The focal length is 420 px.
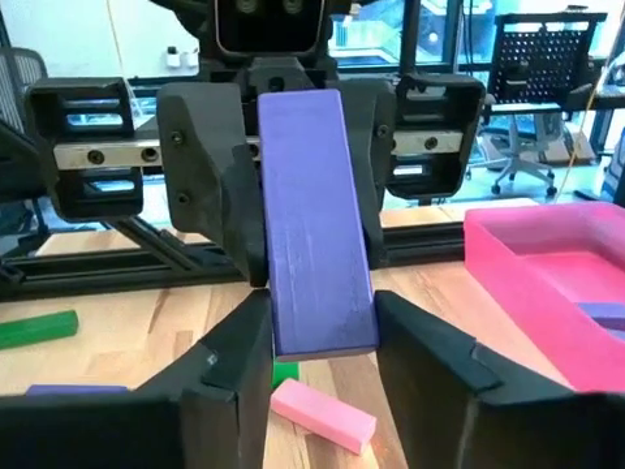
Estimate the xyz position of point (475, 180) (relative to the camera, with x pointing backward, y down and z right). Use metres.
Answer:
(-3.250, -0.408, 1.228)

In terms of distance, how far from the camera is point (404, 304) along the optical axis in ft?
0.32

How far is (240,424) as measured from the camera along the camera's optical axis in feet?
0.20

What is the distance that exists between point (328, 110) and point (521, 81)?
87.01 inches

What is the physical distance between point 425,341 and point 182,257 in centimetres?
42.3

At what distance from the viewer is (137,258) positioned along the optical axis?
19.55 inches

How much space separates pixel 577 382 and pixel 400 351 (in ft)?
1.06

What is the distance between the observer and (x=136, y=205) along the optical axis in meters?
0.18

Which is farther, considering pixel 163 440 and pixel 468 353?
pixel 468 353

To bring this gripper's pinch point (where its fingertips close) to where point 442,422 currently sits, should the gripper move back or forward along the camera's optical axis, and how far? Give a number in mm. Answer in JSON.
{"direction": "back", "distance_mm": 38}

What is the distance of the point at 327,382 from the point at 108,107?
26.3 cm

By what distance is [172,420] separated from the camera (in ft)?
0.12

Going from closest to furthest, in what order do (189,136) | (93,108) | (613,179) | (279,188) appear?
1. (279,188)
2. (189,136)
3. (93,108)
4. (613,179)

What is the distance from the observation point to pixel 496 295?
0.45 meters

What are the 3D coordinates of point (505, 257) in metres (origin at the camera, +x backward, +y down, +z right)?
(-0.415, 0.022, 0.185)

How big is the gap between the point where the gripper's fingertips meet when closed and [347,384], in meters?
0.25

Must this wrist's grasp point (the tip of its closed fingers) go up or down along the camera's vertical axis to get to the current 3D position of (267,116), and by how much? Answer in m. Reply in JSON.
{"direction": "up", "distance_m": 0.053}

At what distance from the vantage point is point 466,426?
0.06m

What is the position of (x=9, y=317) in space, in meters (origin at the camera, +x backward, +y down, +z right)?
(-0.423, 0.085, -0.313)

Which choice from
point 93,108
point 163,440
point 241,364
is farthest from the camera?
point 93,108

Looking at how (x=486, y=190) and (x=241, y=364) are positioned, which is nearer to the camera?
(x=241, y=364)

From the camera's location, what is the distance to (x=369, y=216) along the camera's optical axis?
0.389 ft

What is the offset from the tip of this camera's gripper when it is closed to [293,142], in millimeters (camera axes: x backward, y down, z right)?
(-10, -44, -12)

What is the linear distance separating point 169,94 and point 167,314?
0.33 metres

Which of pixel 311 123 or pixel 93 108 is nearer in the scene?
pixel 311 123

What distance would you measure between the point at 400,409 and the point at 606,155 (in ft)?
13.77

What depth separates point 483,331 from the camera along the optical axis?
1.321 ft
